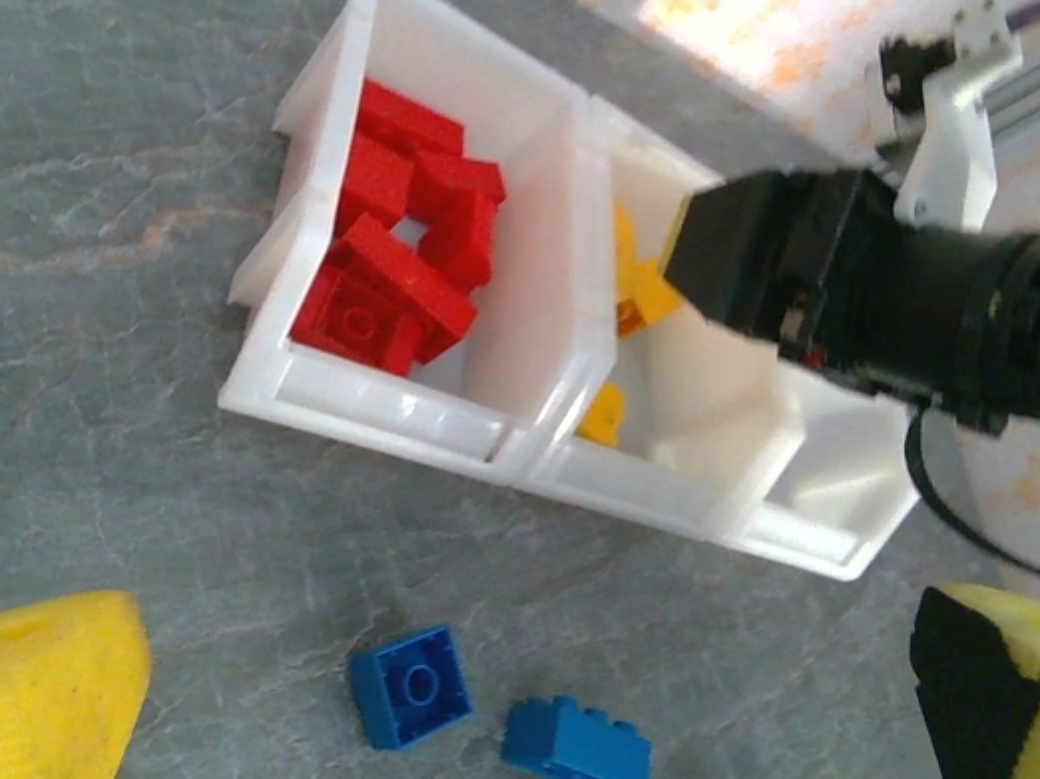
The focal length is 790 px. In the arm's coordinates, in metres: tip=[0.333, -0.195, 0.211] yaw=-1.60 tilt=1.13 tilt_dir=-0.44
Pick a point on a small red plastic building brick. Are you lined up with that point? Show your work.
Small red plastic building brick: pixel (393, 118)
Going straight down, the gripper lands at: (98, 724)
Gap right in the picture ≈ 0.053 m
Gap up in the picture ≈ 0.242 m
Picture right, in the arm's axes = (cos(yaw), sin(yaw)) = (cos(-1.60), sin(-1.60)) = (-0.029, -1.000)
Picture up, in the arm's axes = (-sin(yaw), cos(yaw)) = (1.000, -0.029)
Move = gap right × picture right + gap up × picture up = 0.053 × (-0.029, -1.000) + 0.242 × (1.000, -0.029) = (0.240, -0.060) m
New position = tip + move = (0.333, -0.195) + (0.240, -0.060) = (0.573, -0.255) m
Distance to move = √(0.240² + (-0.060)²) = 0.247 m
Lined up (within 0.02 m)? 0.247 ≥ 0.02, so no
